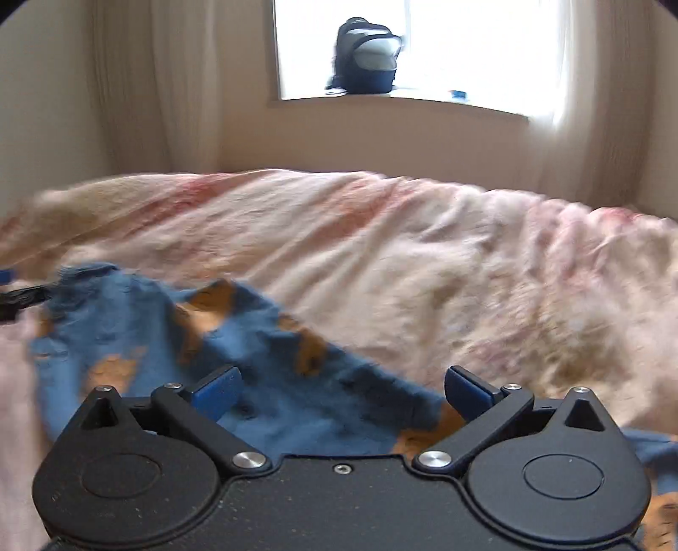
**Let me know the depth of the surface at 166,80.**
1.254 m

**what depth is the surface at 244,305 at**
0.235 m

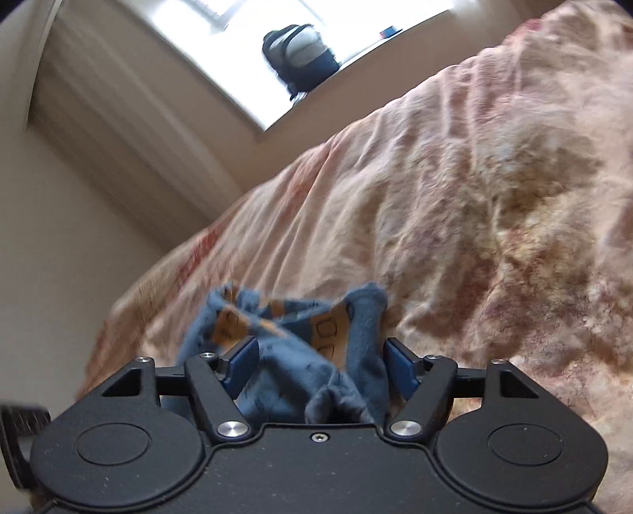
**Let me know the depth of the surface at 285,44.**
1.180 m

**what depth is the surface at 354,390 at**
0.108 m

